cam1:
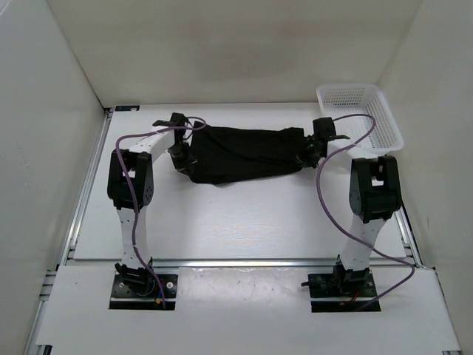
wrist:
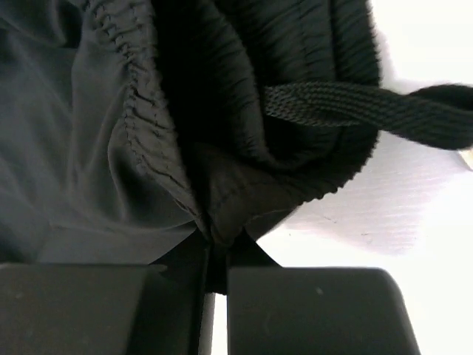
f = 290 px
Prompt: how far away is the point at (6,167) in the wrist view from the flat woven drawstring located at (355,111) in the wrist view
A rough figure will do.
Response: About 10 in.

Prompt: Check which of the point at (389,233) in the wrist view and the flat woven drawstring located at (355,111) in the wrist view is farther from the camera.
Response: The point at (389,233) in the wrist view.

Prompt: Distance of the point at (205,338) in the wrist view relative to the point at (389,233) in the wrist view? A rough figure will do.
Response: About 4 in.

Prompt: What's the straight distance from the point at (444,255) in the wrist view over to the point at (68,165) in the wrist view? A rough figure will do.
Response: About 9 in.

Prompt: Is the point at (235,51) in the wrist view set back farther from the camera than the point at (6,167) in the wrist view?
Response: No.

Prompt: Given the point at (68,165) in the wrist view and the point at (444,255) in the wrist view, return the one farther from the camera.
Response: The point at (68,165) in the wrist view.

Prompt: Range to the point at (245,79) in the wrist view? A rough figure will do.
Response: About 5 in.

